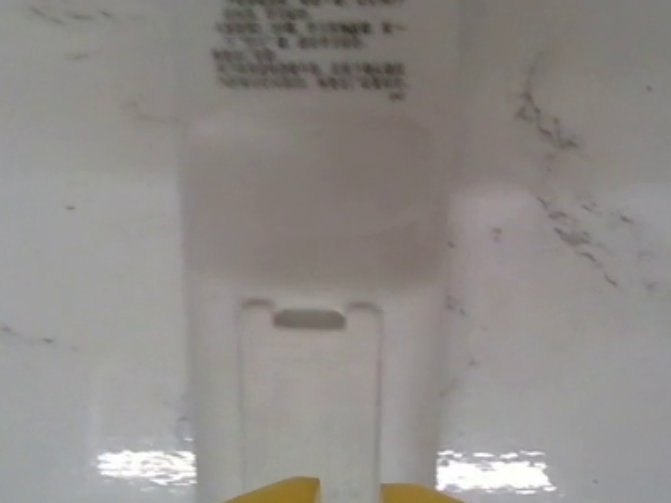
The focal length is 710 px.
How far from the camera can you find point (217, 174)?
0.124 meters

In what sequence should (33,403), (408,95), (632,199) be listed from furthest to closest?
(33,403)
(632,199)
(408,95)

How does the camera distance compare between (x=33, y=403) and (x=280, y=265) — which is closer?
(x=280, y=265)

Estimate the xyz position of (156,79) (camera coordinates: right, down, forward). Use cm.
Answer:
(-3.5, -3.4, 13.8)

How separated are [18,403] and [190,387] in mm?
40

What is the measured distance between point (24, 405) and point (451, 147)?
11.0 cm

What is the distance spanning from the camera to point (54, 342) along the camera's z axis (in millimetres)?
154

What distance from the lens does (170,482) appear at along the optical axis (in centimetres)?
16.1

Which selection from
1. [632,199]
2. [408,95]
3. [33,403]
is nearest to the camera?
[408,95]

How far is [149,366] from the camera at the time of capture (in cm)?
15.4

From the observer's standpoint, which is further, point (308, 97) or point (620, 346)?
point (620, 346)

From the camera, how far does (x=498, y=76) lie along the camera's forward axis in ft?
0.437

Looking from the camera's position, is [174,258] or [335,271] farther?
[174,258]

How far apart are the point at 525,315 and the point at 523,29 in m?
0.057

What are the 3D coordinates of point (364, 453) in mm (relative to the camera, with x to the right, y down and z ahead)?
(6, 38, 134)

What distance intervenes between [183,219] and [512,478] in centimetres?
9.1

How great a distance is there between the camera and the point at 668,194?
137 millimetres

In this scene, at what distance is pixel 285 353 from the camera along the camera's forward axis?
0.426 feet

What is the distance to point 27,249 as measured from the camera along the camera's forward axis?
149mm

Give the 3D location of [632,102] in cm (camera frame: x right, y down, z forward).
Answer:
(5.7, -2.8, 13.3)

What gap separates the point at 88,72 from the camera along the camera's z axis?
0.454 feet

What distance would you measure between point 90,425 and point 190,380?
0.026 meters

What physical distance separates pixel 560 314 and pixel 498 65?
0.052 m
